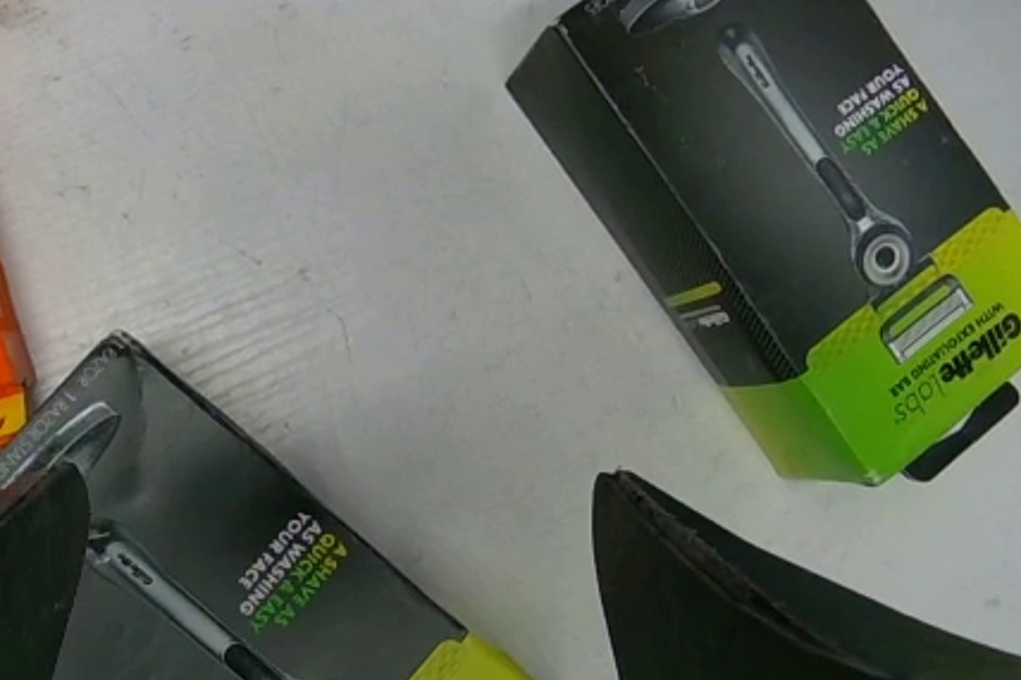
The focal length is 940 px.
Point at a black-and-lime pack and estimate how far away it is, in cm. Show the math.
Location: (726, 99)
Edge pixels: (666, 302), (940, 107)
Size in the image = √((940 − 666)² + (302 − 107)²) = 336 px
Physical size ≈ 10.7 cm
Distance = focal length × physical size ÷ size in the image = 940 × 10.7 ÷ 336 = 29.9 cm
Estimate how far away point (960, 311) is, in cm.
30.4
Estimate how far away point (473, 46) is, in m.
0.342
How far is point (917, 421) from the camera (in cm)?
30.1
